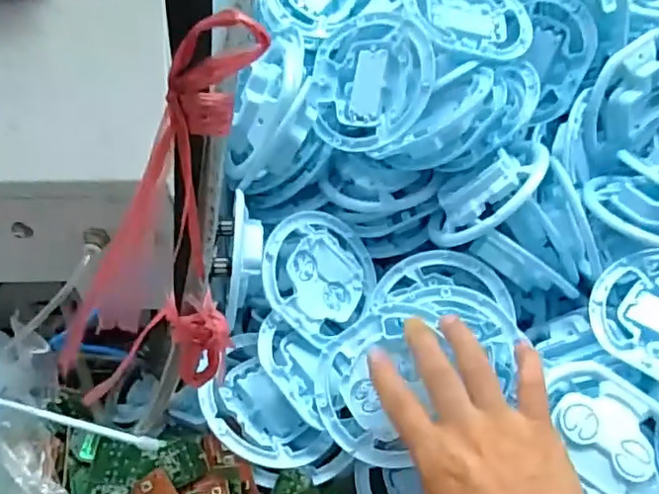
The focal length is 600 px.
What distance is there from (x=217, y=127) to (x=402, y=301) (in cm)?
23.9

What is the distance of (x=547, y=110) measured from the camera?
50.0cm

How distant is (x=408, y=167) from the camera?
0.459 meters

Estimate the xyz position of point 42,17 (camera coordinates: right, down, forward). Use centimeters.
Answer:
(-15.7, -12.5, 33.8)

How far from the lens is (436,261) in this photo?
0.444 metres

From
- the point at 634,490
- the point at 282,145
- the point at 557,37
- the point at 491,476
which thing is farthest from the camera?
the point at 557,37

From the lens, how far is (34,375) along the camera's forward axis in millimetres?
389

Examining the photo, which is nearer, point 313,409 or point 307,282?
point 313,409

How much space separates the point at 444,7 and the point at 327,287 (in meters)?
0.243

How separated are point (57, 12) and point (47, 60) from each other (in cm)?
2.6

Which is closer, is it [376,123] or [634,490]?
[634,490]

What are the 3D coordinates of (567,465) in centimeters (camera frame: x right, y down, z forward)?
(12.8, 11.8, 31.2)

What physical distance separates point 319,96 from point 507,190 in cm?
16.6

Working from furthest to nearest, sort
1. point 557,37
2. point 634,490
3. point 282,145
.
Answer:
point 557,37
point 282,145
point 634,490

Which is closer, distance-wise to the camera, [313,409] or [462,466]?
[462,466]

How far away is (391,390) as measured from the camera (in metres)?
0.345

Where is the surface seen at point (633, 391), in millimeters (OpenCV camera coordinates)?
(195, 93, 376)

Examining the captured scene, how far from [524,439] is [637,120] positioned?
0.299 m

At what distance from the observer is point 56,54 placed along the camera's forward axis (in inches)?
13.38

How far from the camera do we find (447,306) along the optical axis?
42.3 cm

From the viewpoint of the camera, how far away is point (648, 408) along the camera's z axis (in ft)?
1.221

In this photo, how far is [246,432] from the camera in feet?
1.309

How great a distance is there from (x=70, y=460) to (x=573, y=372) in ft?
1.098
